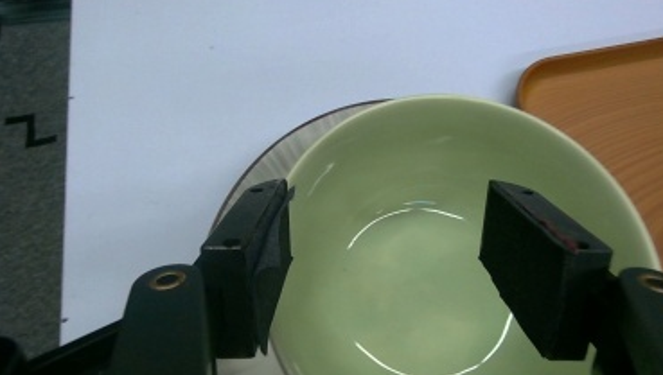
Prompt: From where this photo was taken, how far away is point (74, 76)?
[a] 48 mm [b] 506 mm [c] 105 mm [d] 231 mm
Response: [d] 231 mm

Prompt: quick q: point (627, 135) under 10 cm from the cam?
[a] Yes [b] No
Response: [b] No

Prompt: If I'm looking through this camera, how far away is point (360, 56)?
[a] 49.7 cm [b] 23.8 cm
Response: [b] 23.8 cm

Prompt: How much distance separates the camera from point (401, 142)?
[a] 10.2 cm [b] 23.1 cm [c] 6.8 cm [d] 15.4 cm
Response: [d] 15.4 cm

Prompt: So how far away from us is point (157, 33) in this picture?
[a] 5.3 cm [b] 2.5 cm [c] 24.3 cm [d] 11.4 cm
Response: [c] 24.3 cm

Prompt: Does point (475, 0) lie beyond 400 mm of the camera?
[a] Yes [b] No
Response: [b] No

